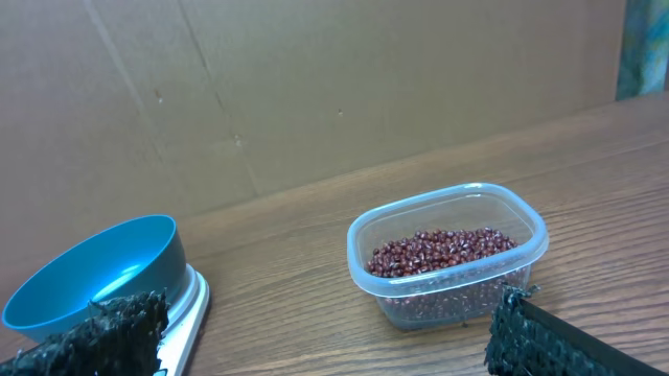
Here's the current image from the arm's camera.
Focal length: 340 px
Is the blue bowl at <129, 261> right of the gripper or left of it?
left
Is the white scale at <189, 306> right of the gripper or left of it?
left
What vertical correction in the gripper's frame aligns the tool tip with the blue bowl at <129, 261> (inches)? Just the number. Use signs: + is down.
8
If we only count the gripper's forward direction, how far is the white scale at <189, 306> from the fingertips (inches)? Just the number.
8
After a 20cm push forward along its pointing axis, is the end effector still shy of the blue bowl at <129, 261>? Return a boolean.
true
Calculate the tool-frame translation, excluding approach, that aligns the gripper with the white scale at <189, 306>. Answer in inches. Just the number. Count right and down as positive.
[-6, 8]
